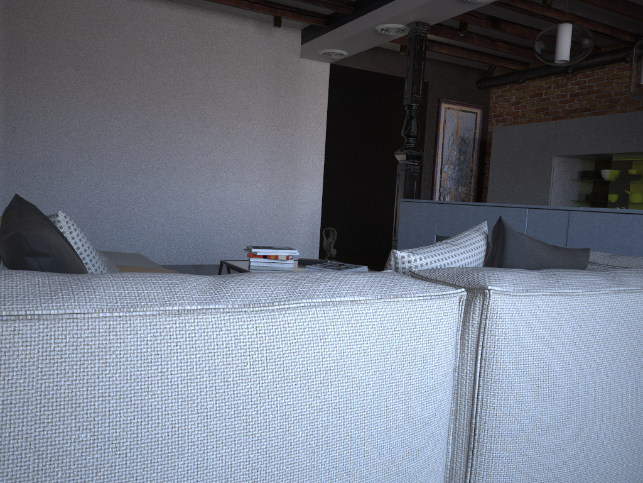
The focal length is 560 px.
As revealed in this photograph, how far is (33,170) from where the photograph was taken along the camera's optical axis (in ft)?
17.4

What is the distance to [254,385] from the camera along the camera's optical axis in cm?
86

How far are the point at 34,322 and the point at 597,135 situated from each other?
19.7 feet

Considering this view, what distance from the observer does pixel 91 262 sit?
161 cm

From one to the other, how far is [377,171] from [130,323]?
7.81 meters

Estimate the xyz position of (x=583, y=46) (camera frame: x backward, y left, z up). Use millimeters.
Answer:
(-3423, -1608, 1217)

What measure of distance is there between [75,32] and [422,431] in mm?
5544

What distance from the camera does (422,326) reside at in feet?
3.40

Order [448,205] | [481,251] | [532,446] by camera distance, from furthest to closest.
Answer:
[448,205] → [481,251] → [532,446]

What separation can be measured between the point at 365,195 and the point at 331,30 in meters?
3.28

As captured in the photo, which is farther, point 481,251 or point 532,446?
point 481,251

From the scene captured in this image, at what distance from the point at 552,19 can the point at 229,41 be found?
10.8 feet

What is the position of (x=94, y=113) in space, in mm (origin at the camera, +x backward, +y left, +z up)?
(-5495, 2240, 1297)

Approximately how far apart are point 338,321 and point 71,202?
5.19 meters

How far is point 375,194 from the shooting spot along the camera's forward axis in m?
8.47

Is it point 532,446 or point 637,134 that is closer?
point 532,446

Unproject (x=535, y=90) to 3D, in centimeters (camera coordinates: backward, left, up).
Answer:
(-721, -278, 200)

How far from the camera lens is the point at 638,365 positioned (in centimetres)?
132

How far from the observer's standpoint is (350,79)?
7499 mm

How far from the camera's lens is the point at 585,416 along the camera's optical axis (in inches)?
48.4

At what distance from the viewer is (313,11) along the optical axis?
578 cm

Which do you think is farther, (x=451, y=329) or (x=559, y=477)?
(x=559, y=477)

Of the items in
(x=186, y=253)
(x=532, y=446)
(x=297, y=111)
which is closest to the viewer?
(x=532, y=446)
